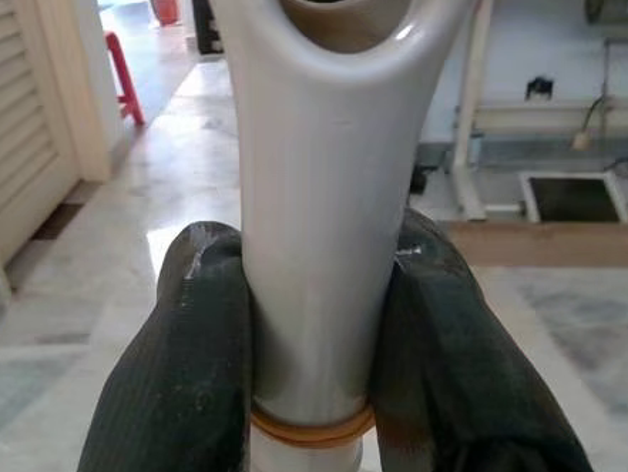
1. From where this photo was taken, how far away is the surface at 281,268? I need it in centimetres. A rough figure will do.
About 7 centimetres from the camera.
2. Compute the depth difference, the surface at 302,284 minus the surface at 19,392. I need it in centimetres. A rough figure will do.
Estimated -98 centimetres.
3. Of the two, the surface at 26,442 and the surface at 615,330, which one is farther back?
I'd go with the surface at 615,330.
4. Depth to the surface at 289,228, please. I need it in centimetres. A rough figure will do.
Roughly 7 centimetres.
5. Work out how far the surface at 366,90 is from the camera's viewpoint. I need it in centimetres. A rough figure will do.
About 6 centimetres.
